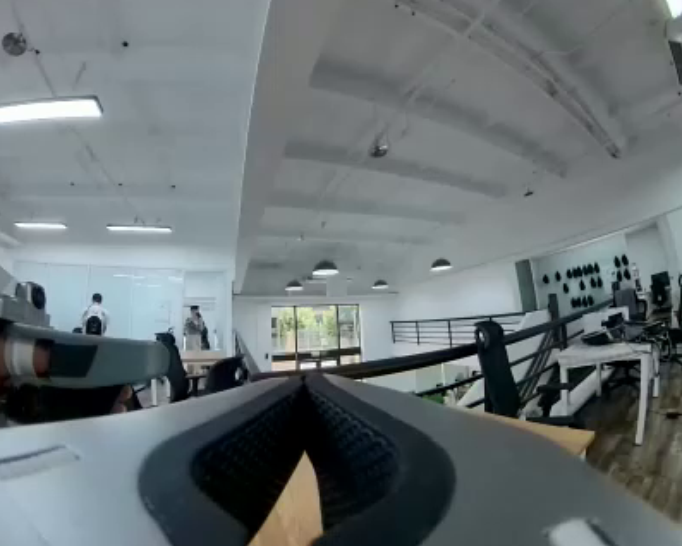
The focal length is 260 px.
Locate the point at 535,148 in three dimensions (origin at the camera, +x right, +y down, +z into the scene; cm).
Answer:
(339.8, -204.6, 369.7)

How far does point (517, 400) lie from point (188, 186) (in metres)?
5.344

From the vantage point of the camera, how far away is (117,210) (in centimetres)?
427.9

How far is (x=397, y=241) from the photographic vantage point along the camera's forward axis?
286.64 inches

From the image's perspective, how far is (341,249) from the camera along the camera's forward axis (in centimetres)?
786.8

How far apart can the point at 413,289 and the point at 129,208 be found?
808.2 cm

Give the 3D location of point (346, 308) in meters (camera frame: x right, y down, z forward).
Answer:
(0.168, 1.112, 8.183)

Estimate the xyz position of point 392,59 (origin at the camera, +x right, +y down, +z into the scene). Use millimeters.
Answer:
(576, -2124, 2123)

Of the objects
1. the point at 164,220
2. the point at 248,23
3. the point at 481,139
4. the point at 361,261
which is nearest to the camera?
the point at 248,23

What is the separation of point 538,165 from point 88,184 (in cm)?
831.1

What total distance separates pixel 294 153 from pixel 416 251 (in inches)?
225.06

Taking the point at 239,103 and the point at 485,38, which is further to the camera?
the point at 239,103

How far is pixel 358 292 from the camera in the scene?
26.596 feet

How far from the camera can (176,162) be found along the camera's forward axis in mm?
3380

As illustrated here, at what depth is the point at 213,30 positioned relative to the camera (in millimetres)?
1551

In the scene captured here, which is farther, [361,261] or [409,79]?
[361,261]

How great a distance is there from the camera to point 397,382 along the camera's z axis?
9198 millimetres

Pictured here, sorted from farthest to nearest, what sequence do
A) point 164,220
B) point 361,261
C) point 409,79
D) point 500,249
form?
point 361,261
point 500,249
point 164,220
point 409,79

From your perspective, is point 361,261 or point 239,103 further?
point 361,261

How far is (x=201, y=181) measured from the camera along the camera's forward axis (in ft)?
13.237

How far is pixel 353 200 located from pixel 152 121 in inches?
155.90

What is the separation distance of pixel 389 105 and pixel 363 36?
0.865 meters

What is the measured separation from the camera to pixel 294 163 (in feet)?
12.639
